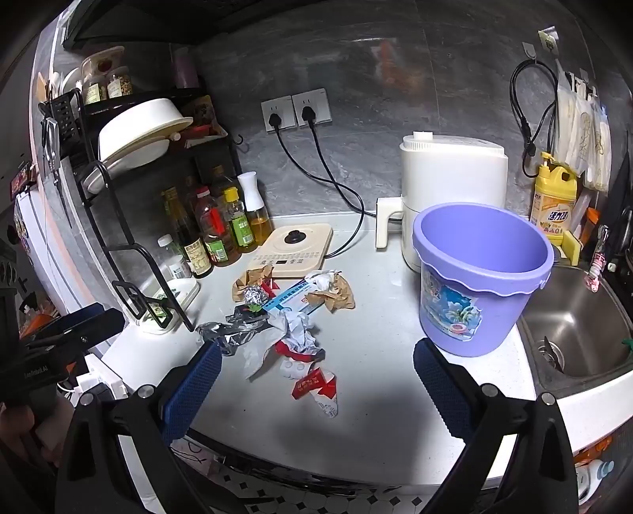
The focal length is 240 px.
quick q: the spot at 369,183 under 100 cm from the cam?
yes
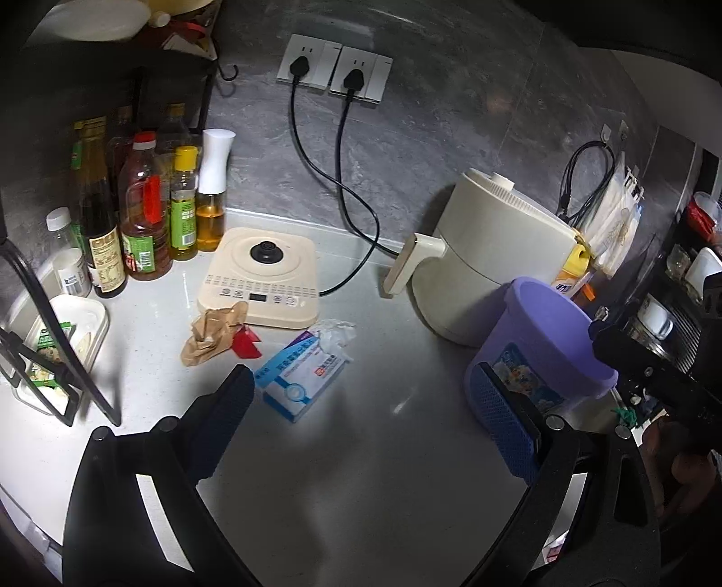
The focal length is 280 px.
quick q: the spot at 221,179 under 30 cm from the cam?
no
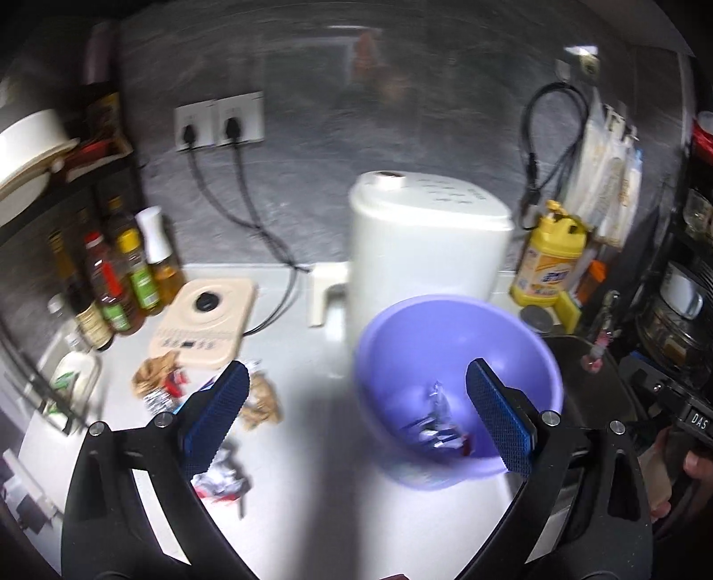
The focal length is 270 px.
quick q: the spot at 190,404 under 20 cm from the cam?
yes
